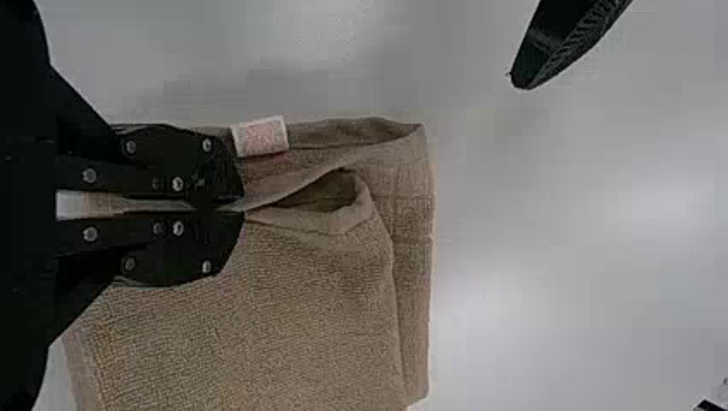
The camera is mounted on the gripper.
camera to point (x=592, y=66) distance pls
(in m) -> About 0.336 m
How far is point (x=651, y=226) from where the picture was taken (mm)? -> About 405 mm
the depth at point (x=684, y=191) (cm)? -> About 42.4 cm
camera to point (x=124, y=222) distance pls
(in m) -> About 0.123 m
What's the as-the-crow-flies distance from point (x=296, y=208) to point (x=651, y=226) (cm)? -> About 39.8 cm
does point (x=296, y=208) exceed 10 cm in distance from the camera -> Yes
